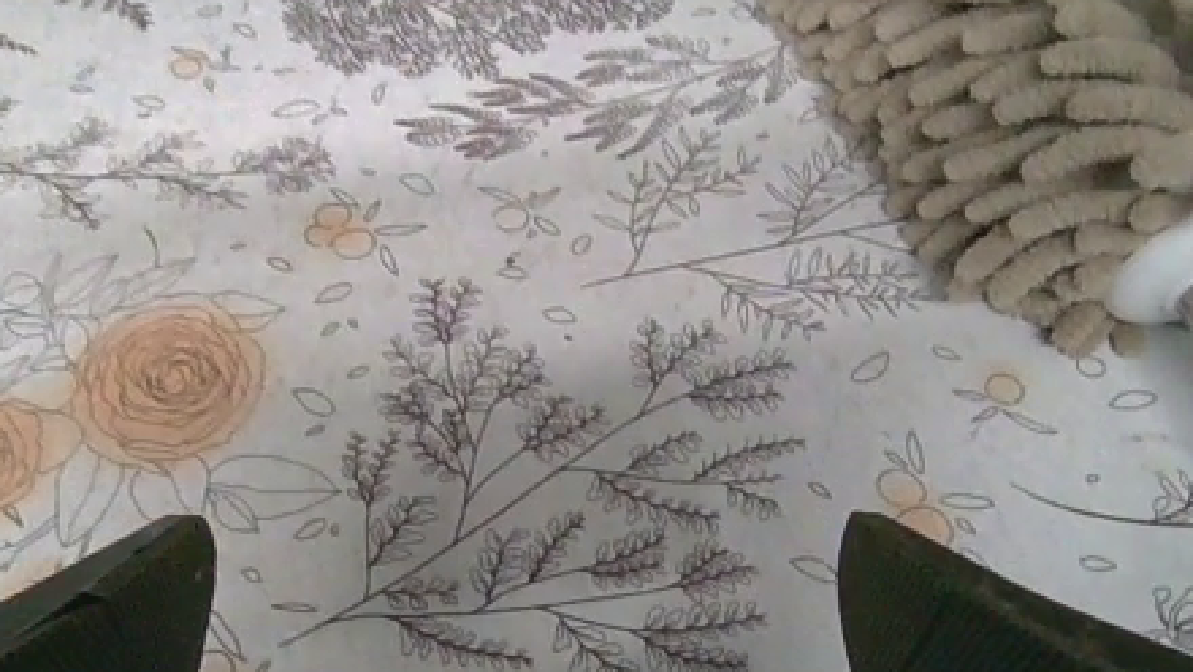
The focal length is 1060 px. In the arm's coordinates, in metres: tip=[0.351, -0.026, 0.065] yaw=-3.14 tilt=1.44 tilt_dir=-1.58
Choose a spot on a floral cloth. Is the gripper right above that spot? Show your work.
Floral cloth: at (467, 280)
Going straight down, the gripper lands at: (513, 638)
Gap right in the image: about -0.010 m
Gap up in the image: about 0.078 m
Image right, in the arm's axes = (cos(yaw), sin(yaw)) = (cos(-3.14), sin(-3.14)) = (-1.000, -0.002)
Image up, in the arm's axes = (-sin(yaw), cos(yaw)) = (0.002, -1.000)
Move = gap right * image right + gap up * image up = -0.010 * (-1.000, -0.002) + 0.078 * (0.002, -1.000) = (0.010, -0.078) m
Target = tip + move = (0.351, -0.026) + (0.010, -0.078) = (0.361, -0.104) m
Length of the move = sqrt(0.010^2 + (-0.078)^2) = 0.079 m
Lined up (within 0.02 m)? 0.079 >= 0.02, so no
